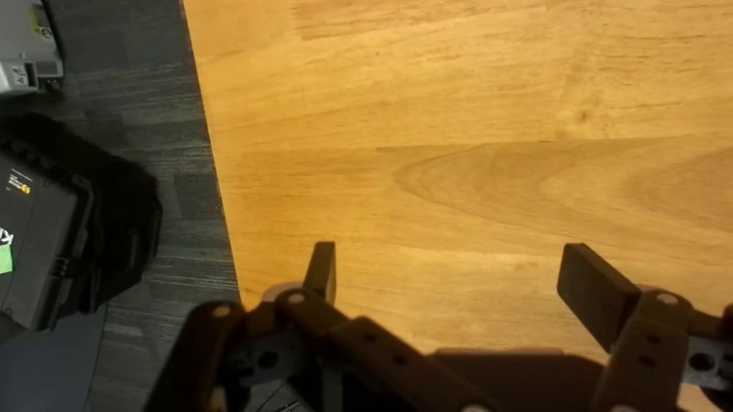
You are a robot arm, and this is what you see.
### How far off is the point at [21, 48] from the black case near [46, 224] (cm)? Number only.
51.6

### For this image, determine the depth of the point at [663, 257]. Report lengths in cm. Number only.
25.1

### Is the point at [482, 292] less than 40 cm from the camera?
Yes.

### What's the depth of the black case near [46, 224] in this frame (cm)? Number only.
111.5

